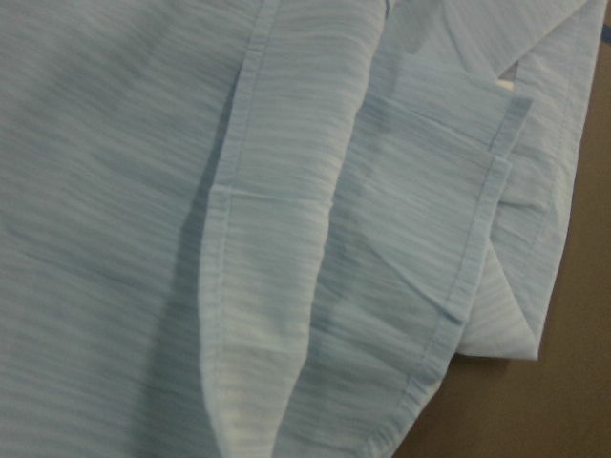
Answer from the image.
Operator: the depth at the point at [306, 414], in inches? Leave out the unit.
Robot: 7
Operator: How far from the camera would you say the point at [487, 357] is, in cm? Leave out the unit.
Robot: 19
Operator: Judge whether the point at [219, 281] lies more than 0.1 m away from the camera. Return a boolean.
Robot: true
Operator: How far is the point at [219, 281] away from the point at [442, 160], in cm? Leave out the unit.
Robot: 11
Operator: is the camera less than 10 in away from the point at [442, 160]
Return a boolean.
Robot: true
